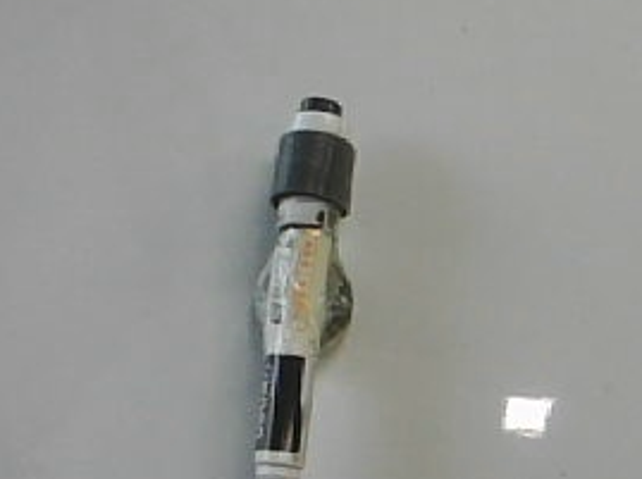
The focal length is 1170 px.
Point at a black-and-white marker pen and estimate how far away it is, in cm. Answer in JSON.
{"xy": [299, 322], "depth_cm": 32.4}
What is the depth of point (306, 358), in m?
0.325
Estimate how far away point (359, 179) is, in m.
0.381
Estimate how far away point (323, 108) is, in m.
0.333
